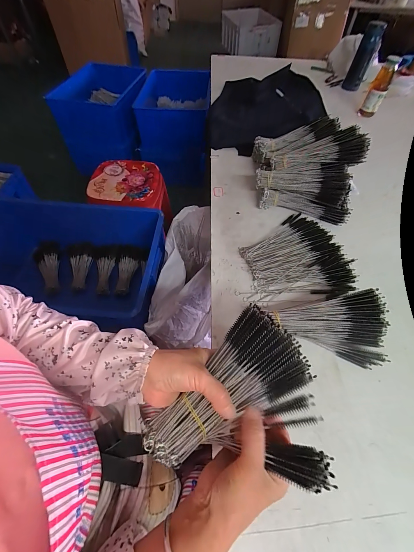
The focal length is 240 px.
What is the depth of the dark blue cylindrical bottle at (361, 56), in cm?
93.7
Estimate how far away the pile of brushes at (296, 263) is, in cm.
50.8
